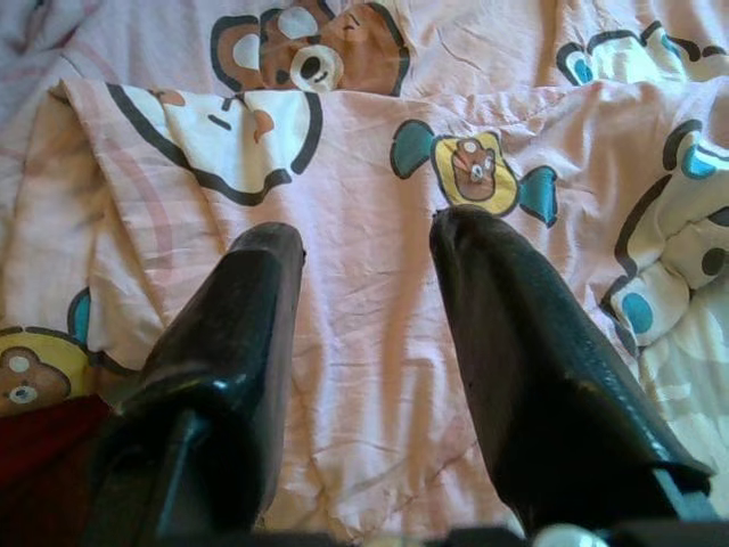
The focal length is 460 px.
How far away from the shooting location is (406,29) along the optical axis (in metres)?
0.428

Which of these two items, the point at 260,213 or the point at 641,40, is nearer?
the point at 260,213

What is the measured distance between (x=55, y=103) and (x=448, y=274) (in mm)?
299

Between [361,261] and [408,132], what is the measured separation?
0.354 feet

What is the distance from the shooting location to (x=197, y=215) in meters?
0.276

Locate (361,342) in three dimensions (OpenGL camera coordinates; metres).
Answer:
(0.001, -0.046, -0.286)

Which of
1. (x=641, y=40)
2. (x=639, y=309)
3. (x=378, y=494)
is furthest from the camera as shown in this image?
(x=641, y=40)

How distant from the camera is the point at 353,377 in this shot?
278 mm

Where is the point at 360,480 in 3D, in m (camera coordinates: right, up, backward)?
(0.000, -0.124, -0.265)

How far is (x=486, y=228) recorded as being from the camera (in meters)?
0.082

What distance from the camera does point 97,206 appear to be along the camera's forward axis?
27.0 centimetres

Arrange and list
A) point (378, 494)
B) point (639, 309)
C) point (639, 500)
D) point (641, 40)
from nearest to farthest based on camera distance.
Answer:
1. point (639, 500)
2. point (378, 494)
3. point (639, 309)
4. point (641, 40)

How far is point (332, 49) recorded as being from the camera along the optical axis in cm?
41.9

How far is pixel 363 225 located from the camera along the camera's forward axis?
308 millimetres

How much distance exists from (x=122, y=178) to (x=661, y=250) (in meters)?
0.366

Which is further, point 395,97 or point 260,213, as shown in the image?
point 395,97

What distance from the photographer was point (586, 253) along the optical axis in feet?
1.065

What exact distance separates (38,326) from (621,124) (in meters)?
0.417

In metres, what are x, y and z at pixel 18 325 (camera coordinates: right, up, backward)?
(-0.194, -0.031, -0.254)

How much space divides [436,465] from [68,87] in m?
0.314

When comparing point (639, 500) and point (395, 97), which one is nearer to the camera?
point (639, 500)

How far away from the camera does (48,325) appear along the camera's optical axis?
25.8 centimetres

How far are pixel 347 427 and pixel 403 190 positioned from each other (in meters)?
0.162
